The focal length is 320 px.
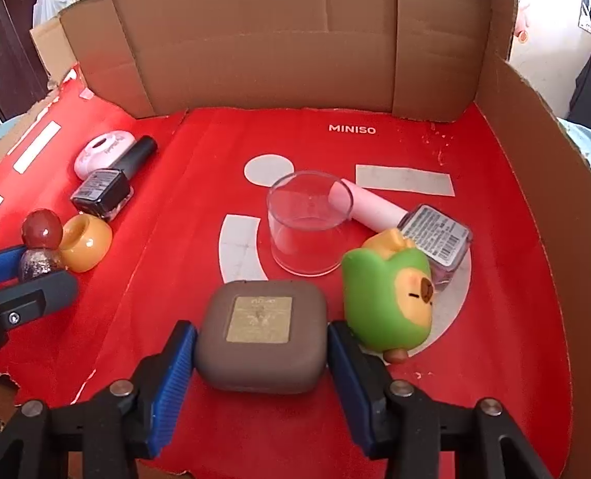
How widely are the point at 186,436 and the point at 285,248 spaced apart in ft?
0.310

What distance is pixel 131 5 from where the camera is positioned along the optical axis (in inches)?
6.93

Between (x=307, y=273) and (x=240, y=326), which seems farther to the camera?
(x=307, y=273)

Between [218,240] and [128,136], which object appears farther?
[128,136]

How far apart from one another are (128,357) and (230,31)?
226 mm

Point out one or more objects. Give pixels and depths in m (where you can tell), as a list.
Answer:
- pale polish bottle (436, 237): 0.139 m
- brown rounded square case (262, 344): 0.103 m
- pink tube (369, 206): 0.160 m
- clear glass cup (306, 227)

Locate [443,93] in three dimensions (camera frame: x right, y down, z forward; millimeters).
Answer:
(117, -112, 209)

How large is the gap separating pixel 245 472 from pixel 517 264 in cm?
15.7

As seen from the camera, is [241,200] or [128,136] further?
[128,136]

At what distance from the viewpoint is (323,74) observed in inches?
8.64

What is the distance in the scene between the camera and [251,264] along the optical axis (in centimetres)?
15.8

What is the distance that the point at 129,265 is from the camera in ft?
0.522

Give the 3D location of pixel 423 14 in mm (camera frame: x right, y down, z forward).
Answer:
(92, -151, 164)

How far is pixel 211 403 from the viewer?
117 millimetres

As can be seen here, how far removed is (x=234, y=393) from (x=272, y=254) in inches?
2.82

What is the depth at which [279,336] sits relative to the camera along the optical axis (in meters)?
0.106

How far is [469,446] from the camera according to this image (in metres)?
0.060

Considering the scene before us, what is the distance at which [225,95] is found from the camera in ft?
0.801
